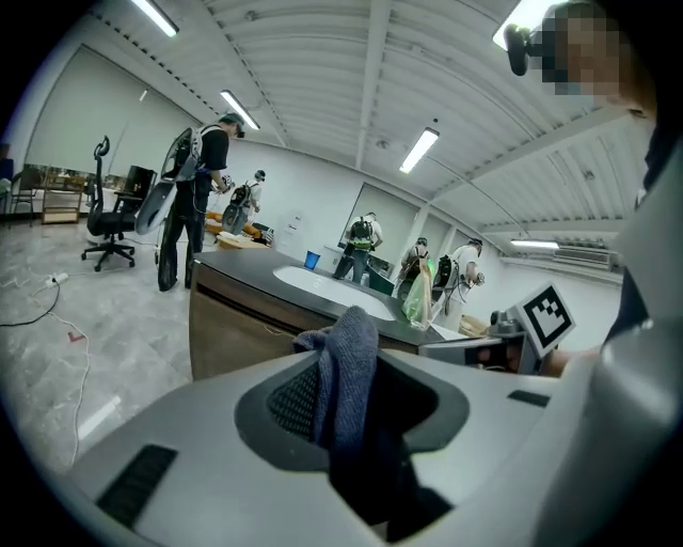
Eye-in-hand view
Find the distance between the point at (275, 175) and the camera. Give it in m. 3.48
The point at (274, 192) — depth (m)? 3.55
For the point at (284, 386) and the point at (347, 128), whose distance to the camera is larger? point at (347, 128)
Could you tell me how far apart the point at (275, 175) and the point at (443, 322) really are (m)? 4.49
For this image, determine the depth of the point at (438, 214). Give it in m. 3.76
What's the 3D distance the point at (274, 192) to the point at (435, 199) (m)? 3.83
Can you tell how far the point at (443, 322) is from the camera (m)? 1.60
